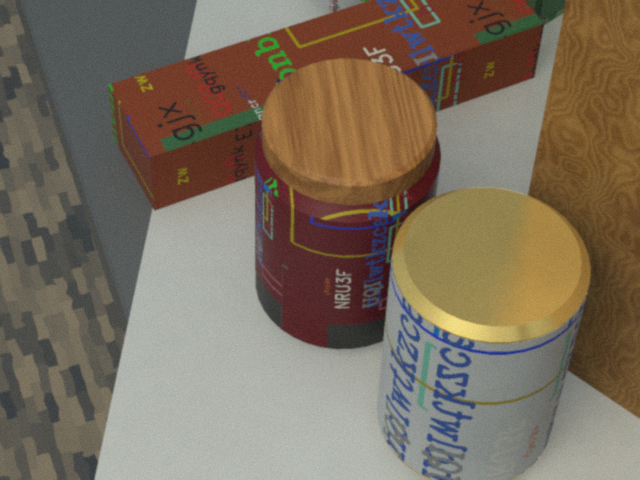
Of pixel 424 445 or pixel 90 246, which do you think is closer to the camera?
pixel 424 445

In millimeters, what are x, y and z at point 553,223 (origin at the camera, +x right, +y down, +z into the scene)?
(88, -6, 601)

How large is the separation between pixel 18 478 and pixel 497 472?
1011 millimetres

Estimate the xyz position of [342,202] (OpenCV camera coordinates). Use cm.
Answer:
(0.9, -1.5, 61.9)

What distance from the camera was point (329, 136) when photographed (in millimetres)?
624

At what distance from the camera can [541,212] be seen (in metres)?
0.605

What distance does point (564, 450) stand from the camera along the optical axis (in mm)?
667

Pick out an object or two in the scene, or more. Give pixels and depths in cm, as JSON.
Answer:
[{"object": "jar", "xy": [338, 195], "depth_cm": 61.6}, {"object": "box", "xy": [227, 89], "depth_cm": 74.1}]

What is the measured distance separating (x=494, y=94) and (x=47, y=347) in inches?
38.17

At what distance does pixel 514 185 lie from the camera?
0.760 m

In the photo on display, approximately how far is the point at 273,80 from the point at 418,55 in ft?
0.233

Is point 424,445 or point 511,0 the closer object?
point 424,445

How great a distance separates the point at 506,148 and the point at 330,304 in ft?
0.515

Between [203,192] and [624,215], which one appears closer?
[624,215]

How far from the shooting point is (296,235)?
638mm

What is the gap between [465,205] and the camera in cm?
60.6

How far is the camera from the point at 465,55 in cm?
76.6

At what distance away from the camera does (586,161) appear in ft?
1.973
